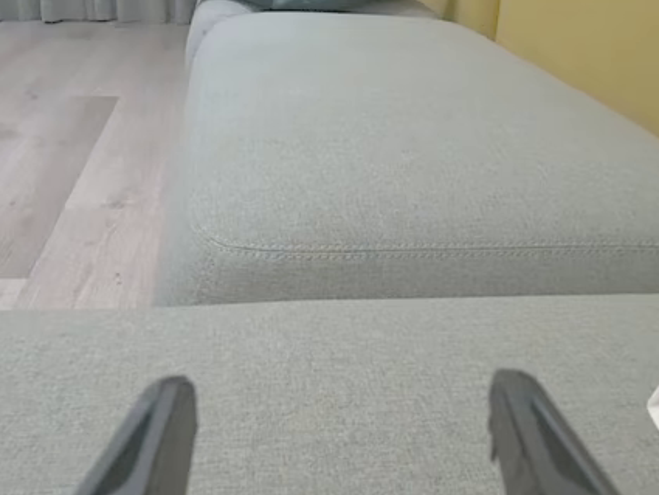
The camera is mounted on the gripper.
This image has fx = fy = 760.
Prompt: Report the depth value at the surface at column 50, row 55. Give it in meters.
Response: ~2.866 meters.

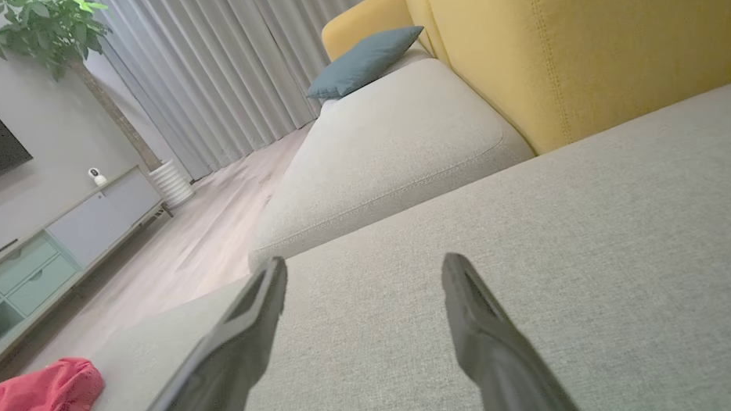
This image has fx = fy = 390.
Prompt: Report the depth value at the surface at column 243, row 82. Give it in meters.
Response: ~3.770 meters.

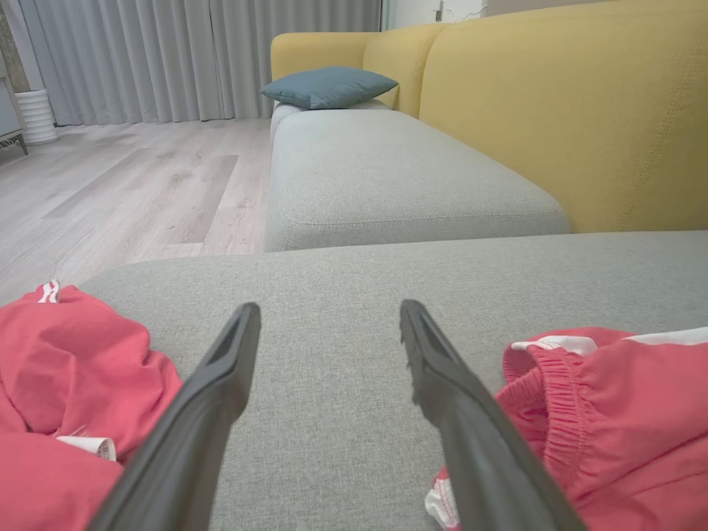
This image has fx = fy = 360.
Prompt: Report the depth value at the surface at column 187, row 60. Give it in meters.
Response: ~3.115 meters.

